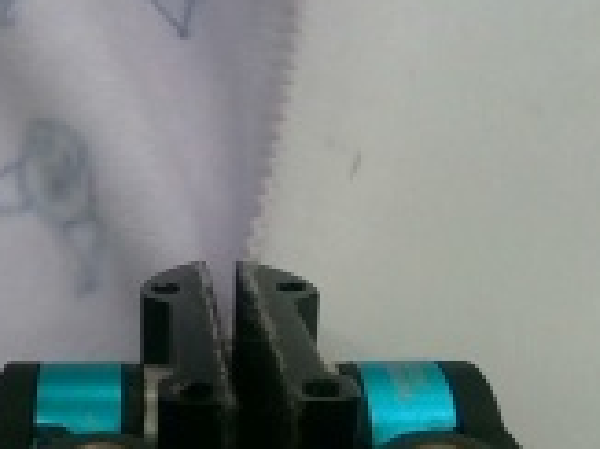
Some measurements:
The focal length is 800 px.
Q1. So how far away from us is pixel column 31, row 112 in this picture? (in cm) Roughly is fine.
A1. 15

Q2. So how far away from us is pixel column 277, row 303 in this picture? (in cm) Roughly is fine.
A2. 9

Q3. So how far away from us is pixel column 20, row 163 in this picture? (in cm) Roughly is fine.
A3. 14

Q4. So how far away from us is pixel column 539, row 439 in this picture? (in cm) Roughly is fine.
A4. 11

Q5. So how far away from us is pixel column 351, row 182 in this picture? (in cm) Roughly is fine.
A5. 13

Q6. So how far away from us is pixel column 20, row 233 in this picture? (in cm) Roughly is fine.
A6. 13

